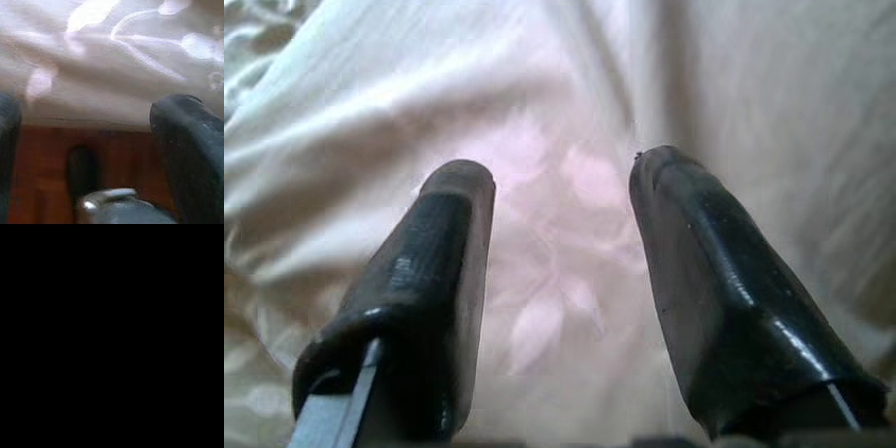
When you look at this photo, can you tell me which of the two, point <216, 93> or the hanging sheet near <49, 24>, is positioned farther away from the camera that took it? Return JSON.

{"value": "point <216, 93>"}

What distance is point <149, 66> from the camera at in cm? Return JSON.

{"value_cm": 23.4}

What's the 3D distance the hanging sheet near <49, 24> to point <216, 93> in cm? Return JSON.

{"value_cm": 14.1}

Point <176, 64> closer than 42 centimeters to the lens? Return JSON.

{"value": true}

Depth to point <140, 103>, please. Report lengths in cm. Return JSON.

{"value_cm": 25.0}

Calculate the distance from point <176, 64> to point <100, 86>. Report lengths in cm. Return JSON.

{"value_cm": 6.0}

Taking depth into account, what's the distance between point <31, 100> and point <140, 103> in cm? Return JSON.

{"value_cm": 8.8}

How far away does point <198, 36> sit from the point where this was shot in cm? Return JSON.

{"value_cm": 23.7}

